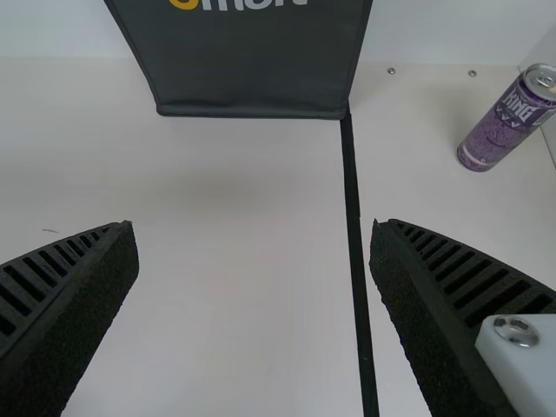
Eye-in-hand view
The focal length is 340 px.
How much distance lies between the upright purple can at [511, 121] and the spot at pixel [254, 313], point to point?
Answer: 39 cm
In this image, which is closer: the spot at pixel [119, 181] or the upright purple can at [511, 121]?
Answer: the upright purple can at [511, 121]
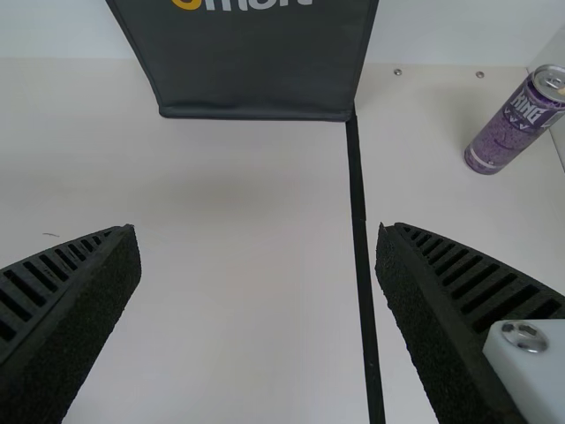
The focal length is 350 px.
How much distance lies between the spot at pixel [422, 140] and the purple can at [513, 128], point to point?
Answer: 13 cm
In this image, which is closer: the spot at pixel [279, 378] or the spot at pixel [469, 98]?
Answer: the spot at pixel [279, 378]
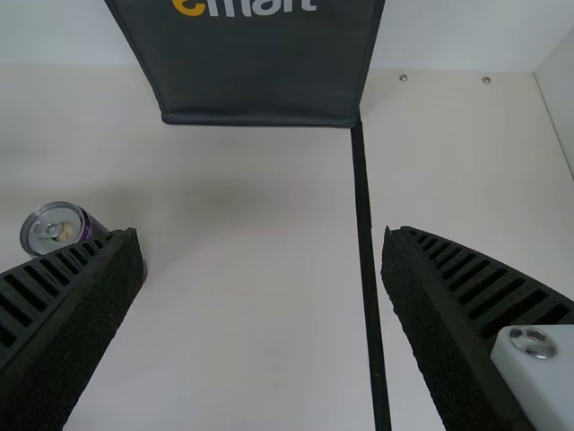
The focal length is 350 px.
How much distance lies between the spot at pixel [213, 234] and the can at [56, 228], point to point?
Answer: 19 cm
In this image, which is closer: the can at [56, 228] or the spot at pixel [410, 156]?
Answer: the can at [56, 228]
